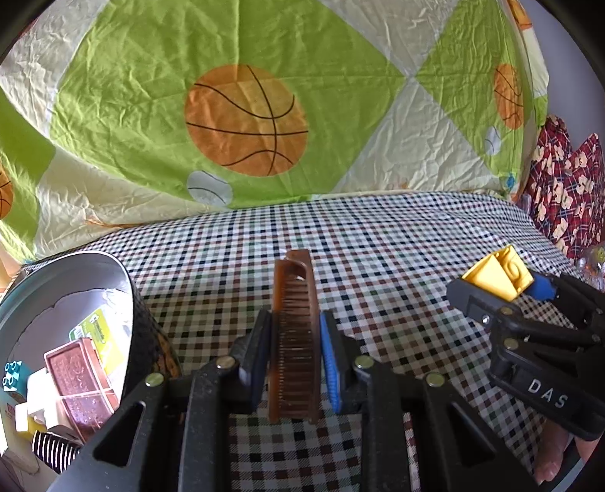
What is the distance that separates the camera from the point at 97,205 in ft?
0.855

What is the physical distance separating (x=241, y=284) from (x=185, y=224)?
0.158m

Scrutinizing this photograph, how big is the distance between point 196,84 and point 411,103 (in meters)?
0.302

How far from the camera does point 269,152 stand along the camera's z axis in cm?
29.2

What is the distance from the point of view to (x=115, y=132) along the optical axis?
206 millimetres

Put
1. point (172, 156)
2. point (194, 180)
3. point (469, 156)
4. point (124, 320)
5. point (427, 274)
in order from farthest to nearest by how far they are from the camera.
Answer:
point (469, 156), point (194, 180), point (172, 156), point (427, 274), point (124, 320)

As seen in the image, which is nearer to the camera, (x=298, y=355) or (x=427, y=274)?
(x=298, y=355)

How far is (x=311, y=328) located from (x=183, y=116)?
0.274 m

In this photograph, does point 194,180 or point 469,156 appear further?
point 469,156

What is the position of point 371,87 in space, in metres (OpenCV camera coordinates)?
(0.098, -0.222, 0.264)

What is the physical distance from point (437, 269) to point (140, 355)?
270 mm

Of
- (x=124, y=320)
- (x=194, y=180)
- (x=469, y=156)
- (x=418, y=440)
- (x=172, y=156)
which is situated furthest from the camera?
(x=469, y=156)

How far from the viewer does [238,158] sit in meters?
0.287

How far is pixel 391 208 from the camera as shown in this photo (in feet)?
1.145

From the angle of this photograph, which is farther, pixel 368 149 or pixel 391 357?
pixel 368 149

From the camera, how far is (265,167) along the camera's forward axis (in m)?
0.308

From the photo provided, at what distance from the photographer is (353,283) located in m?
0.218

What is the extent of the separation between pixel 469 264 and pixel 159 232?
0.417m

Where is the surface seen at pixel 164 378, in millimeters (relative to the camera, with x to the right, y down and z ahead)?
(-49, 46, 63)

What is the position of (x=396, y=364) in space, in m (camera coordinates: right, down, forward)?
(0.070, 0.085, 0.146)

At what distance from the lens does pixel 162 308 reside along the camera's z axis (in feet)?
0.612

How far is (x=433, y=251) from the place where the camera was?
259 millimetres

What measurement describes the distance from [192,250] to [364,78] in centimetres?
31.8
